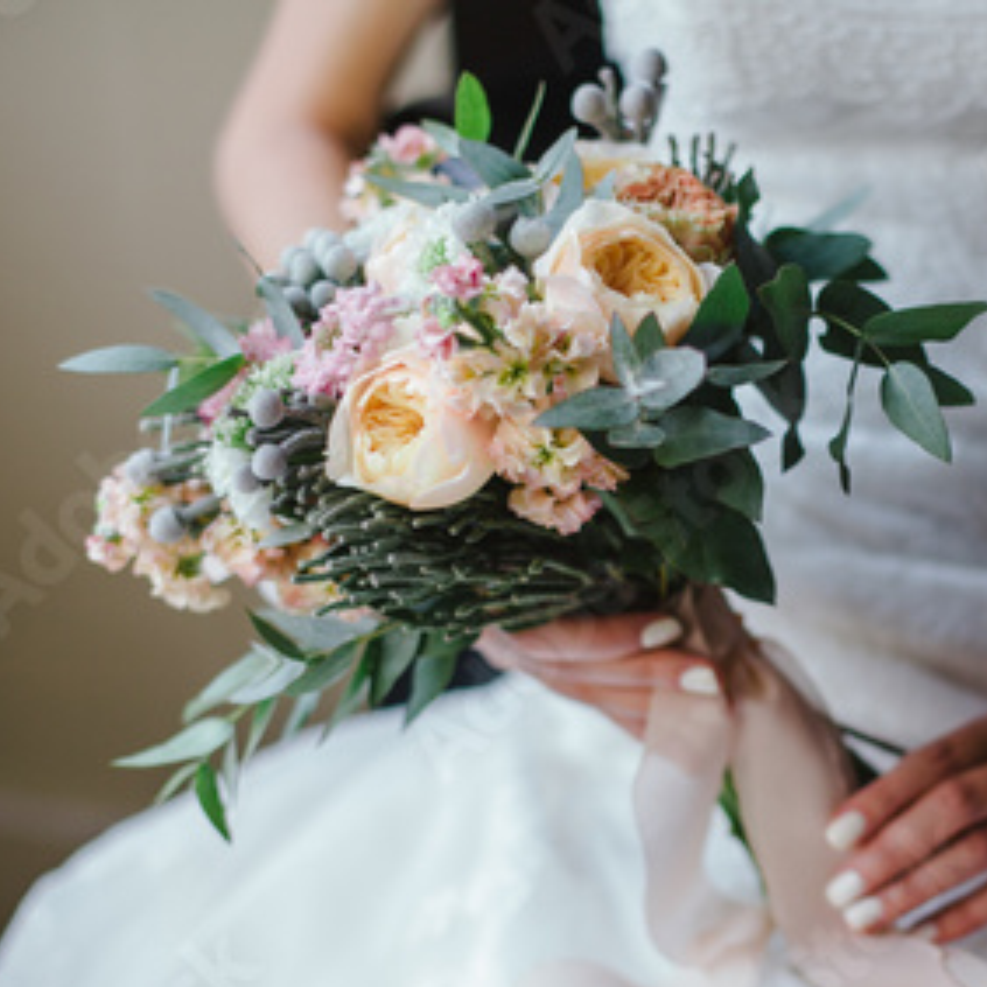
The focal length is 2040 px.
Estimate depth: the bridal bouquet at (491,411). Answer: About 81.6 cm
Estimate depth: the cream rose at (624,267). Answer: About 82.9 cm
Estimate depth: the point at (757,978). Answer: About 96.8 cm
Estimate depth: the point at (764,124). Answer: About 111.4 cm
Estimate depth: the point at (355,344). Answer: About 82.1 cm
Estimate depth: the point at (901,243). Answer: About 111.8 cm
